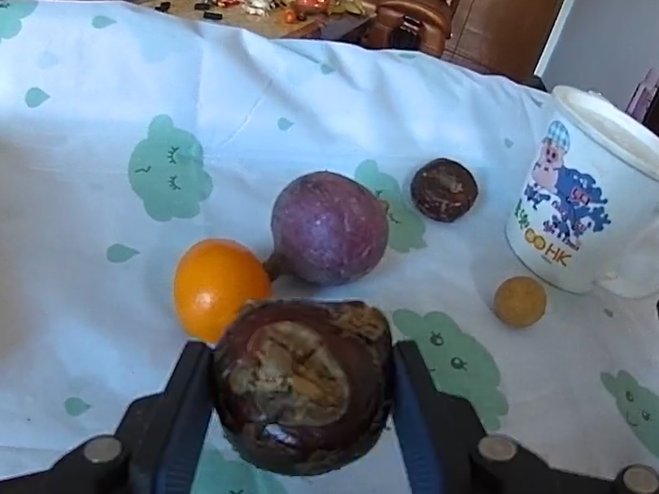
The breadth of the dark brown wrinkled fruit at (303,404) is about 0.038 meters.
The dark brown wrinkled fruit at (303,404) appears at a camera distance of 0.098 meters.
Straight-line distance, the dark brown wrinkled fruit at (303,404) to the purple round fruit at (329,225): 0.101 meters.
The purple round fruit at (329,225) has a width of 0.048 meters.
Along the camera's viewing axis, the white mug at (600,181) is 0.225 meters out.
